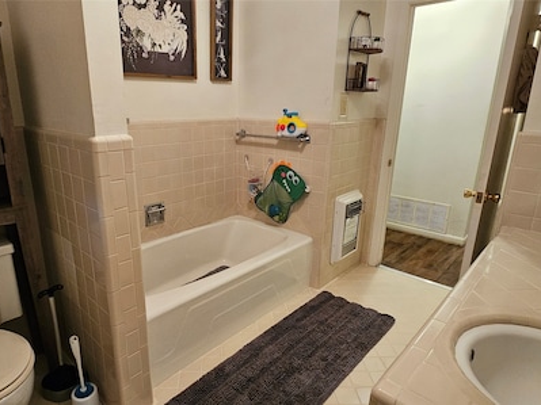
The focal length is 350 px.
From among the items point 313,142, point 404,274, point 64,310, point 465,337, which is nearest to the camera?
point 465,337

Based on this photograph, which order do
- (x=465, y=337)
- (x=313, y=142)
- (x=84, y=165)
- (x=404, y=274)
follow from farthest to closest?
(x=404, y=274), (x=313, y=142), (x=84, y=165), (x=465, y=337)

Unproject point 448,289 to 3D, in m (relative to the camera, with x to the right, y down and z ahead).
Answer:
(1.28, 0.64, 2.72)

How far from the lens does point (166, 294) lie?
167 centimetres

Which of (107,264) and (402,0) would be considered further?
(402,0)

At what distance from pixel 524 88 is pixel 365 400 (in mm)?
1639

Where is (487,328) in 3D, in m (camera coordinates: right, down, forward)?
(0.55, 0.33, 0.97)

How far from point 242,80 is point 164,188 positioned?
3.26 ft

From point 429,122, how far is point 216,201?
7.52ft

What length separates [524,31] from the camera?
1.73 metres

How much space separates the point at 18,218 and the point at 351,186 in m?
2.11

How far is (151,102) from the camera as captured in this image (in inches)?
79.5

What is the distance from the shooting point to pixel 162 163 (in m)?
2.15

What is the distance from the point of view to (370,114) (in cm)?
263

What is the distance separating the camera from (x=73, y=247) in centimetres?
139

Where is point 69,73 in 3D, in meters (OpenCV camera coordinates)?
(-0.72, -0.46, 1.15)

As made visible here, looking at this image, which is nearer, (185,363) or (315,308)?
(185,363)

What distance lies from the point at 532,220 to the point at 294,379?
1313 mm

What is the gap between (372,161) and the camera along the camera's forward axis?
2788mm

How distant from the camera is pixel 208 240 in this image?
254cm

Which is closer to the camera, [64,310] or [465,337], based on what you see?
[465,337]

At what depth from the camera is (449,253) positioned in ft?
11.1

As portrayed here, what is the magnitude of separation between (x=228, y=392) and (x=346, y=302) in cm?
110
